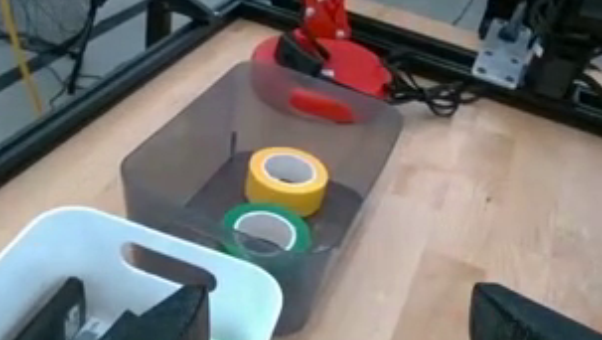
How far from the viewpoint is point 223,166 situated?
20.89 inches

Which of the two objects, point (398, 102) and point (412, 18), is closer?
point (398, 102)

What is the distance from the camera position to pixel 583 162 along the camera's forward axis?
0.636 m

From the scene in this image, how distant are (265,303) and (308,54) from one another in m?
0.343

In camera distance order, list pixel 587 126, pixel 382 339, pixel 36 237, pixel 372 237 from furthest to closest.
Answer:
1. pixel 587 126
2. pixel 372 237
3. pixel 382 339
4. pixel 36 237

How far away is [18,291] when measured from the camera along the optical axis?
0.326 metres

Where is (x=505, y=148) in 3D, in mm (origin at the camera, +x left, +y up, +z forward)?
(-198, 21, 633)

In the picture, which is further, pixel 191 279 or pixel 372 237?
pixel 372 237

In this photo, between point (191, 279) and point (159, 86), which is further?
point (159, 86)

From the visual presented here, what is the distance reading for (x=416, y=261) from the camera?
48.0 cm

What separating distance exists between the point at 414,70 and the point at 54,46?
1.858m

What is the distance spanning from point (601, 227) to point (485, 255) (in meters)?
0.127

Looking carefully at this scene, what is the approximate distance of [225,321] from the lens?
347 millimetres

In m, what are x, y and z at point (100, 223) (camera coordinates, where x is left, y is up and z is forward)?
(0.109, -0.029, 0.344)

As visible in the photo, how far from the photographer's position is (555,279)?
0.490m

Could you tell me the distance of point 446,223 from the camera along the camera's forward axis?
0.524 meters

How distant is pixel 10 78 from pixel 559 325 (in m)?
2.342

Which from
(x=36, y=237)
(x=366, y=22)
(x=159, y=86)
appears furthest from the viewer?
(x=366, y=22)

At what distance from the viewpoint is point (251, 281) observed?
1.086 ft

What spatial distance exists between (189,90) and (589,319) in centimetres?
39.4

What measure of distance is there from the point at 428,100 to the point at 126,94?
0.298 metres

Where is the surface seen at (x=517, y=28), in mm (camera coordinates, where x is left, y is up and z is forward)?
(-261, 170, 794)

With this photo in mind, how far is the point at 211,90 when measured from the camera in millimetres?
470
